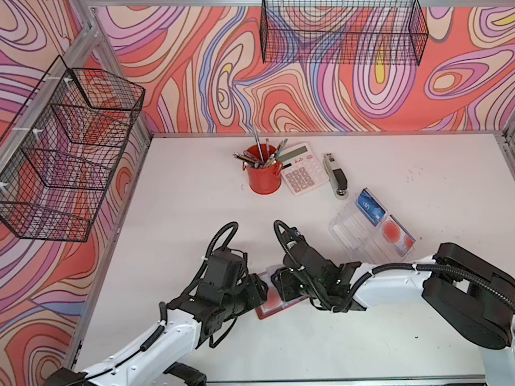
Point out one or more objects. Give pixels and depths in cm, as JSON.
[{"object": "blue credit card", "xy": [368, 204], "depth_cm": 95.5}, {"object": "black silver stapler", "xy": [339, 180], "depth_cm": 105.9}, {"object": "red pen cup", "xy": [263, 166], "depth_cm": 98.7}, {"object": "red credit card", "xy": [393, 231], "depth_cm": 90.2}, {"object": "pens in cup", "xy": [262, 158], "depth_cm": 105.6}, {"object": "white calculator", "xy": [306, 174], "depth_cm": 111.4}]
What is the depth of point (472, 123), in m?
1.278
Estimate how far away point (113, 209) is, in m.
1.081
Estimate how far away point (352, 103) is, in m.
1.208
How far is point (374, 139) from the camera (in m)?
1.264
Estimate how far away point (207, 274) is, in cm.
68.6
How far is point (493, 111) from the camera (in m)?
1.236
